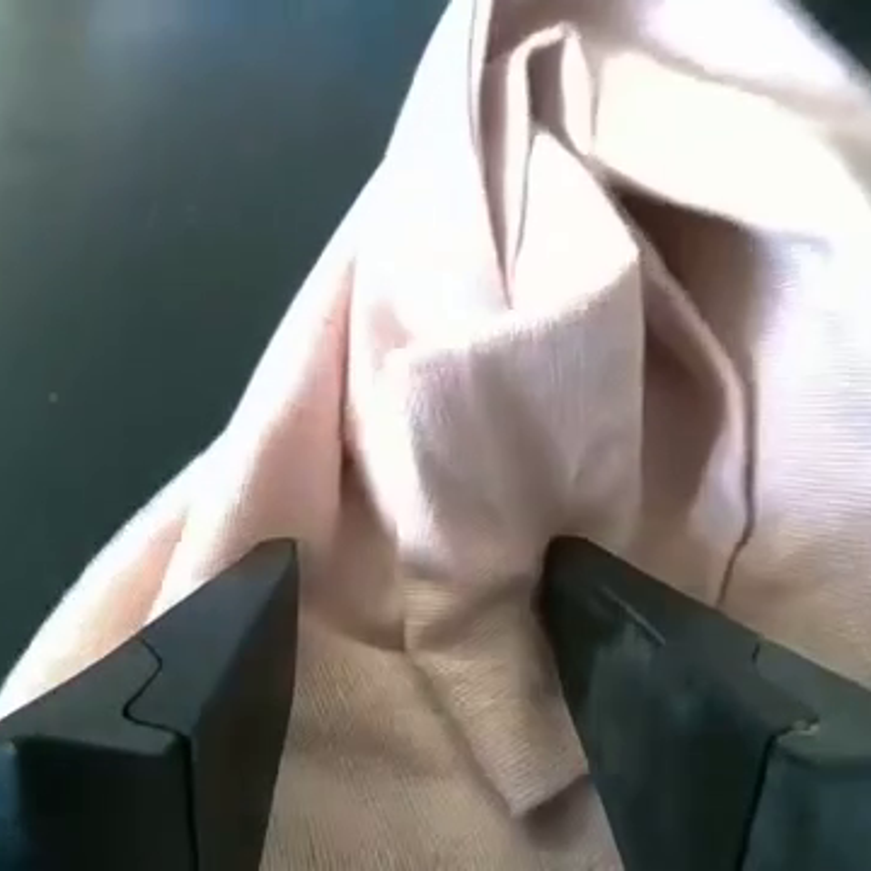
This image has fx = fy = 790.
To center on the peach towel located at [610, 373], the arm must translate right.
